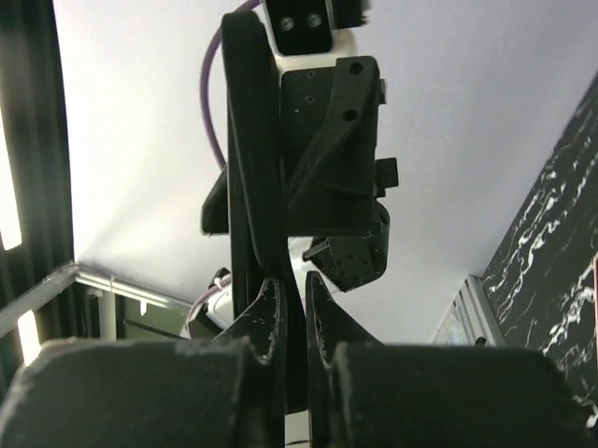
Between the surface at column 212, row 108 and the surface at column 29, row 197, the nearer to the camera turns out to be the surface at column 212, row 108.
From the viewpoint of this photo, the surface at column 124, row 423 is 3.0 centimetres away.
The distance from the surface at column 112, row 42 to the surface at column 124, row 423 is 82.0 centimetres.
In this image, the depth of the surface at column 364, row 139 is roughly 19.9 centimetres.
In this image, the depth of the surface at column 462, row 178 is roughly 66.7 centimetres.
Behind the surface at column 112, row 42, at a greater camera distance, sits the surface at column 27, row 326, by 174.3 centimetres.
A straight line from the surface at column 212, row 108 to the surface at column 462, row 178 would be 48.7 centimetres long.
